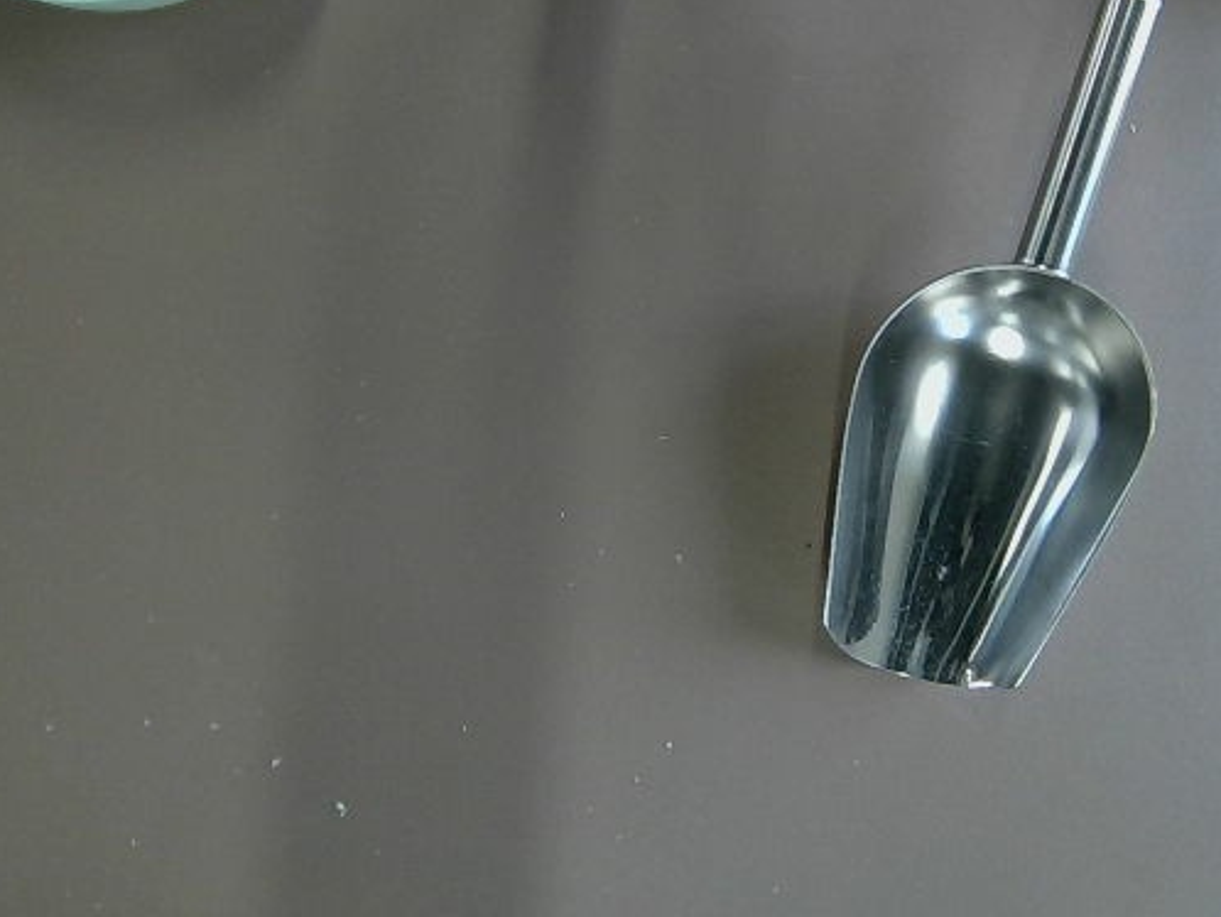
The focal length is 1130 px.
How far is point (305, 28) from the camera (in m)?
0.404
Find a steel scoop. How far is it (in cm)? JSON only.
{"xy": [996, 427], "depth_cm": 38.1}
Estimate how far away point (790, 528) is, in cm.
39.9
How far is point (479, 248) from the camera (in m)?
0.401
